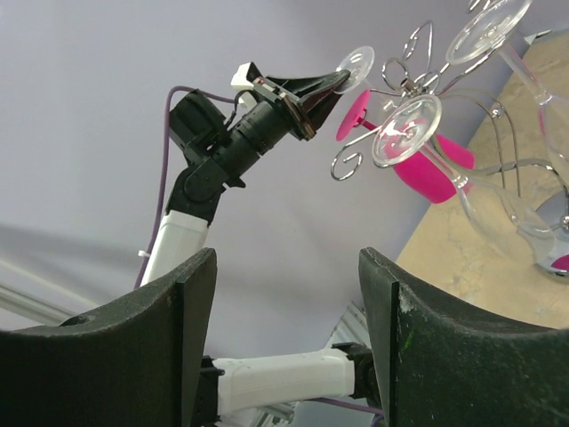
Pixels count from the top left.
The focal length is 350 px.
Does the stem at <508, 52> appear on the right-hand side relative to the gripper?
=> yes
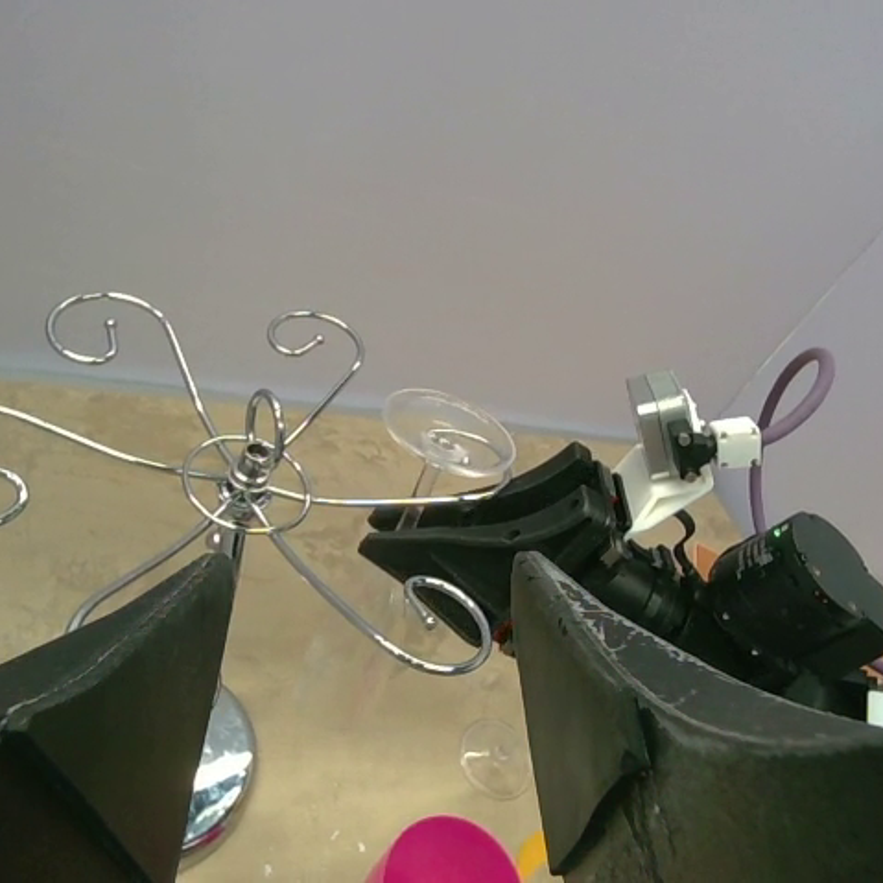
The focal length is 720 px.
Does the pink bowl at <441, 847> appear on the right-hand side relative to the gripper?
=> yes
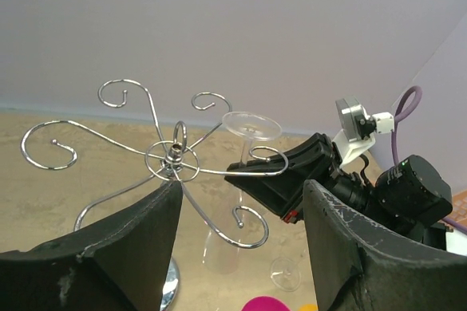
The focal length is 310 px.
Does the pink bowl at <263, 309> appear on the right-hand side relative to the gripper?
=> yes
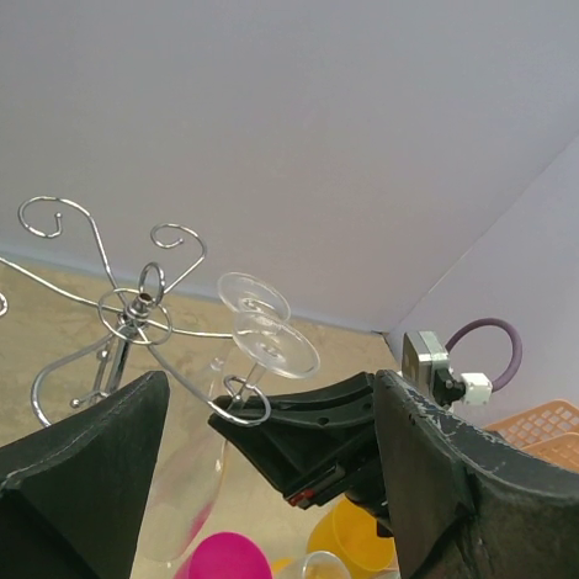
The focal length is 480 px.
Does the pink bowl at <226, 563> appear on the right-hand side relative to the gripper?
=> no
